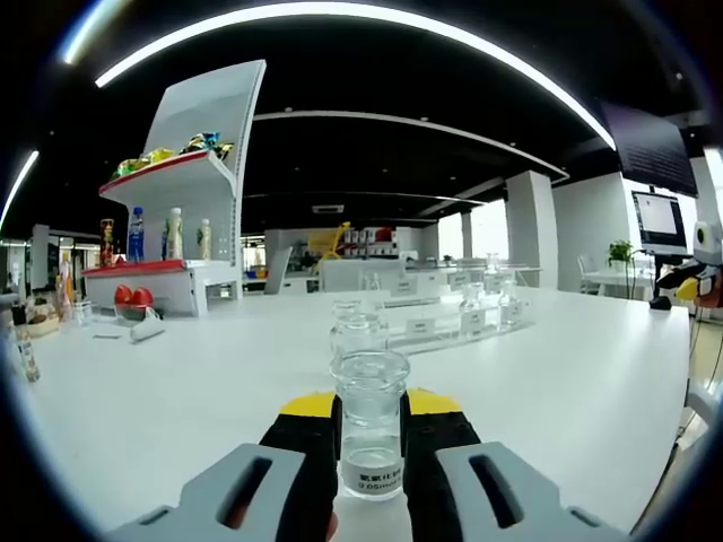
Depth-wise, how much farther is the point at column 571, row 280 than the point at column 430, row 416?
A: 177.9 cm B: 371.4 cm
B
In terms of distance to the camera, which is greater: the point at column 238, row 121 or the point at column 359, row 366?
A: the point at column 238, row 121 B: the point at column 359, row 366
A
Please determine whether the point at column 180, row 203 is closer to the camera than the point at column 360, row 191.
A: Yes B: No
A
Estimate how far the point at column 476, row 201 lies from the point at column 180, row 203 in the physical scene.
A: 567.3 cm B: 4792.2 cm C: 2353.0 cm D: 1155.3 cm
A
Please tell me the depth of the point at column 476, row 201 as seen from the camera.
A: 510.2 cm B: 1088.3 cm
A
